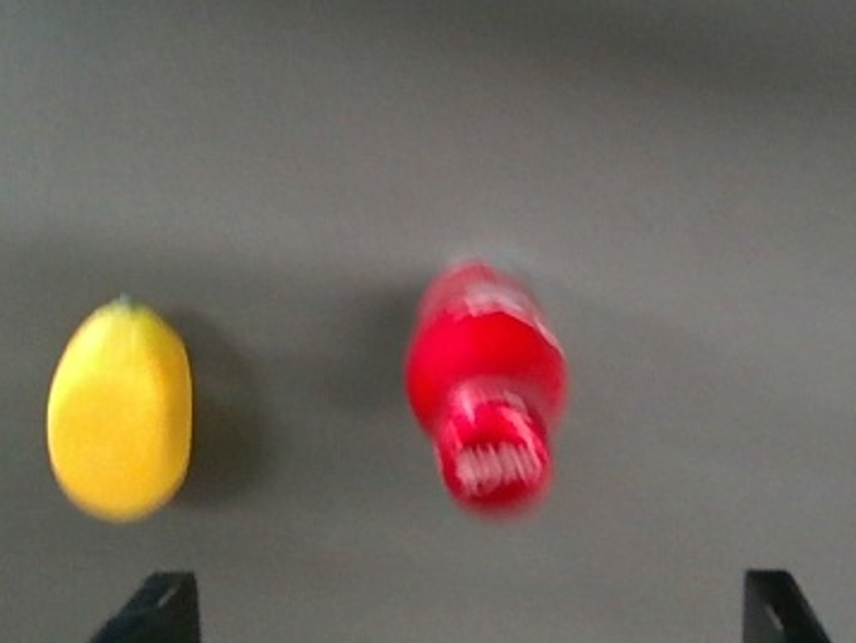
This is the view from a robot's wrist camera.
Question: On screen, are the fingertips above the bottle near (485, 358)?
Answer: no

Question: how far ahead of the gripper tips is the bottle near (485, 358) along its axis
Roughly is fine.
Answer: 11 cm

